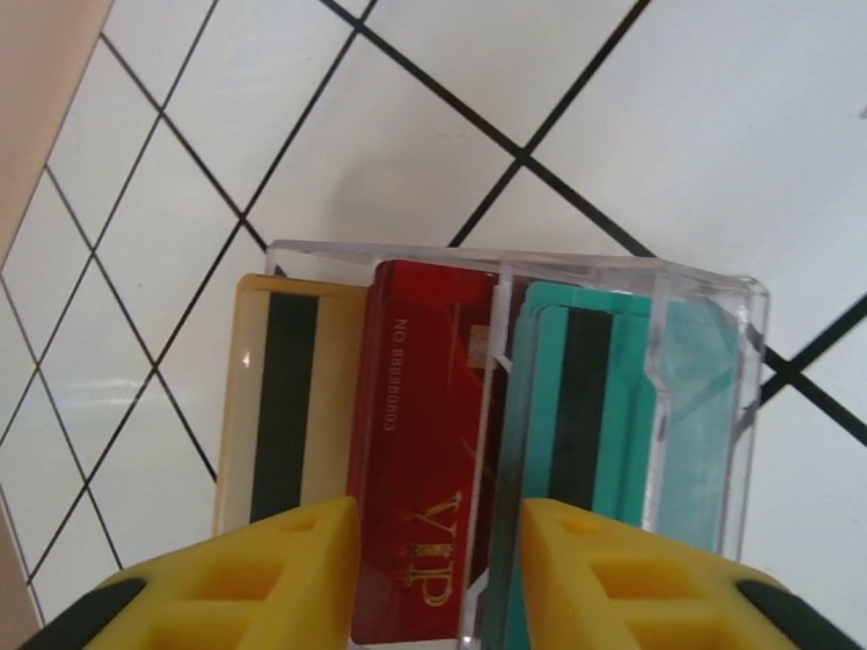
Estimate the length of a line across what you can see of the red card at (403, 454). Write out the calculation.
Real size: about 3.0 cm
Edge pixels: (353, 449), (478, 462)
Size in the image = sqrt((478 - 353)^2 + (462 - 449)^2) = 126 px
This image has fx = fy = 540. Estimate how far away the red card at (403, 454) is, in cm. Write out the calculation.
Depth = focal length * real size / size in the image = 540 * 3.0 / 126 = 12.9 cm
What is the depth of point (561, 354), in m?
0.119
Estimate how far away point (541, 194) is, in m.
0.172
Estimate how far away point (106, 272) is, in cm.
31.8
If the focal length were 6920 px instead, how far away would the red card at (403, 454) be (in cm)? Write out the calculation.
Depth = focal length * real size / size in the image = 6920 * 3.0 / 126 = 164.8 cm
